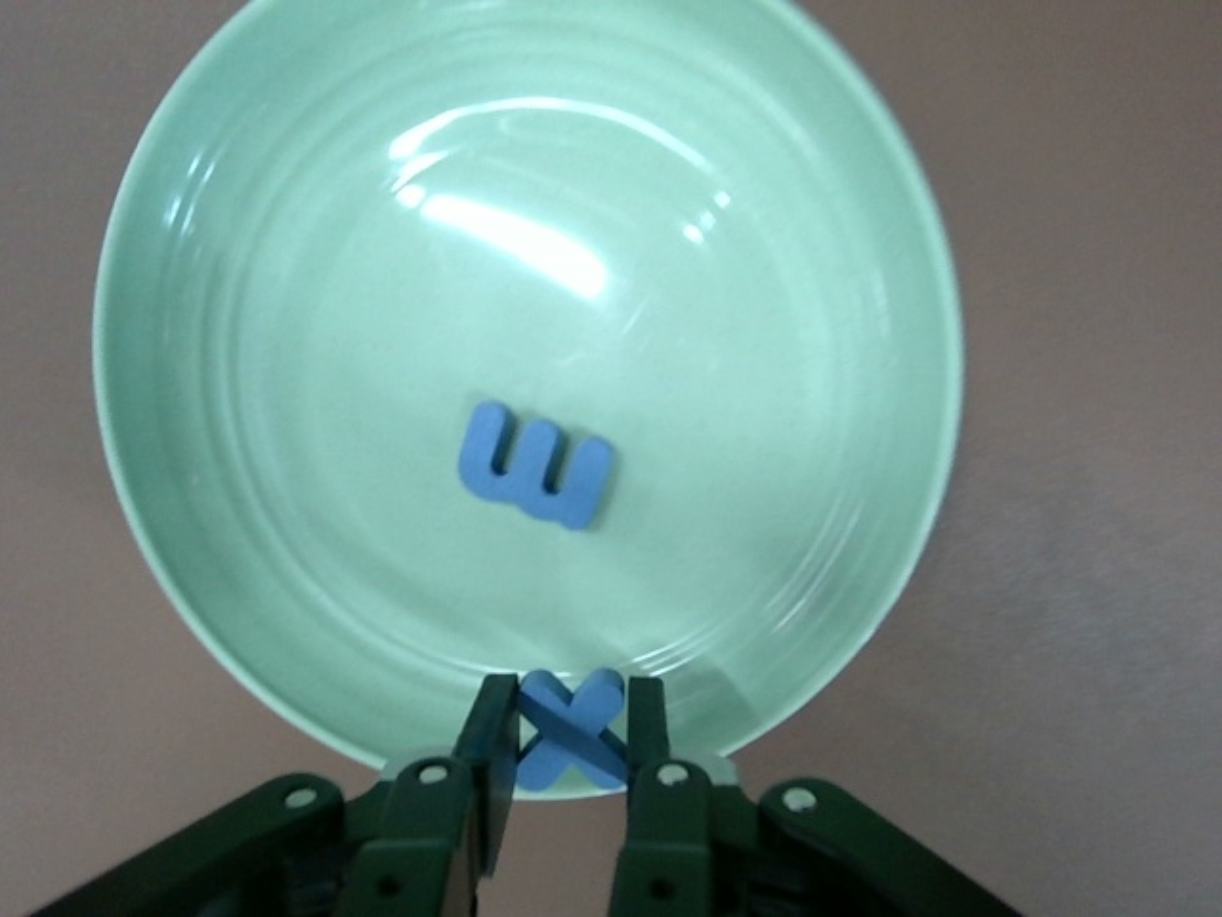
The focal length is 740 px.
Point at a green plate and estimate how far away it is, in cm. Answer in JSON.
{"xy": [249, 230], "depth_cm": 18.1}
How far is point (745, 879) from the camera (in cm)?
10.8
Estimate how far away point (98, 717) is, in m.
0.22
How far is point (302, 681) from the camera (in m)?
0.19
